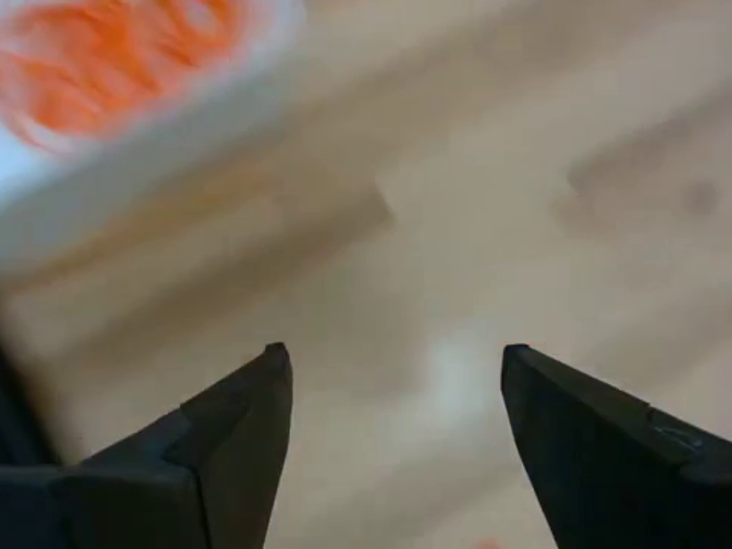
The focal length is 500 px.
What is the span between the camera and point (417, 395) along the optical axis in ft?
0.841

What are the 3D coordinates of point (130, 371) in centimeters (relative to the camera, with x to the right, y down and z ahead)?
(-11.9, 4.9, 24.5)

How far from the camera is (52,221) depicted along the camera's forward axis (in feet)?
0.806

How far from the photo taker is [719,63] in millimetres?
286

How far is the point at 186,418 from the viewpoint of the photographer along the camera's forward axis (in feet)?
0.231

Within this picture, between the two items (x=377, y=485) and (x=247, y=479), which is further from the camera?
(x=377, y=485)

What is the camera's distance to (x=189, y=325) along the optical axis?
0.817 ft

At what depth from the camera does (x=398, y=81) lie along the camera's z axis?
26.8cm

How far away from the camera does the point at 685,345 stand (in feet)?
0.889

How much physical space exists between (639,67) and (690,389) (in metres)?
0.181

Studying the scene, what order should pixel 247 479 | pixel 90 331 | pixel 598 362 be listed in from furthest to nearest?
pixel 598 362 > pixel 90 331 > pixel 247 479

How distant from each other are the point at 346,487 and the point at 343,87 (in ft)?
0.686

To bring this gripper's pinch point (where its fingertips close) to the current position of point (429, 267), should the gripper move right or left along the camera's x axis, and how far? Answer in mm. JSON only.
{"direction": "right", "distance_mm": 26}

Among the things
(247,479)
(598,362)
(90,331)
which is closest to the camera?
(247,479)

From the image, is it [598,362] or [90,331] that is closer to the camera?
[90,331]

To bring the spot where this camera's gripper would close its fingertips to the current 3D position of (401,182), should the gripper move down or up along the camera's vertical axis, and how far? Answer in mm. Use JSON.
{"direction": "up", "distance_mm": 69}

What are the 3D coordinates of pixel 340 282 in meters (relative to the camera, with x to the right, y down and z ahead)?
(-0.013, 0.004, 0.258)

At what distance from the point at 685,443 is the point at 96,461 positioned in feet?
0.245

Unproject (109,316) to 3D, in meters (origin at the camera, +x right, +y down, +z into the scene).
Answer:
(-0.130, 0.021, 0.246)

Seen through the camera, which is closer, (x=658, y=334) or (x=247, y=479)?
(x=247, y=479)

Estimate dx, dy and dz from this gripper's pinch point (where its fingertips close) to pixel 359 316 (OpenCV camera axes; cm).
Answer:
(-1.1, 0.2, 14.7)

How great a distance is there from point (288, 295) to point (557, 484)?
18.7cm

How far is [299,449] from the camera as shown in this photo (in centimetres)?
24.9

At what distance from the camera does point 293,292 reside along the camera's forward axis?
0.255m

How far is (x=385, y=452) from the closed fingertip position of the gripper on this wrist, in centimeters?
16.0

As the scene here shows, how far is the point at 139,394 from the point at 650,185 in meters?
0.295
